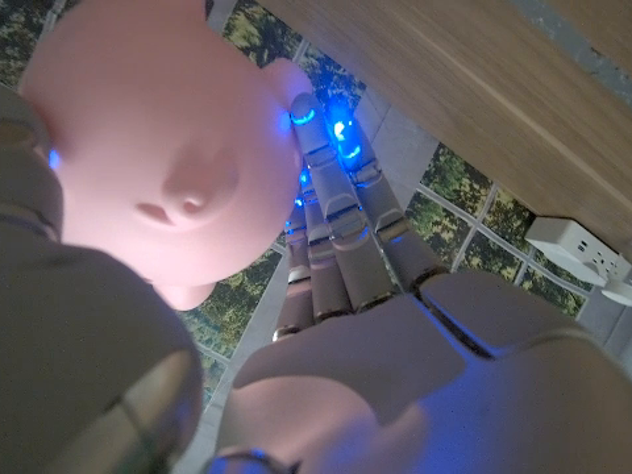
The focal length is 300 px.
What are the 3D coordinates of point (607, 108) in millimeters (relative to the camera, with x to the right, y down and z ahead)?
(255, -103, 255)

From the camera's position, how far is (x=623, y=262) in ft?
1.485

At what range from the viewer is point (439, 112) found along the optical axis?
1.361 ft

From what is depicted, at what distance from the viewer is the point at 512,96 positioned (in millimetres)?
308

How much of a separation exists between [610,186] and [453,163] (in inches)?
7.88

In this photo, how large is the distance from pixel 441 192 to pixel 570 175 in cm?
16.8

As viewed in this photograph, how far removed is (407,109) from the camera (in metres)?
0.460

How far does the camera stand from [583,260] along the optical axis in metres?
0.452

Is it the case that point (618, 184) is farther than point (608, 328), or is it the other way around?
point (608, 328)

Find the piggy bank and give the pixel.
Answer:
[157,145]

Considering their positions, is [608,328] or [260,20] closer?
[260,20]

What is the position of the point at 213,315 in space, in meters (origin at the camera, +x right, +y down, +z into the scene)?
(-0.166, 0.118, 0.481)

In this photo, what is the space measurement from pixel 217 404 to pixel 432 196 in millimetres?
481

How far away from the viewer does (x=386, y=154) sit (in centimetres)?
48.3

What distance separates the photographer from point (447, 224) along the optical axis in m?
0.498

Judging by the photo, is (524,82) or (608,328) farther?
(608,328)

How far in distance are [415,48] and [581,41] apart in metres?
0.153

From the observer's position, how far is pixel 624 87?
0.755ft
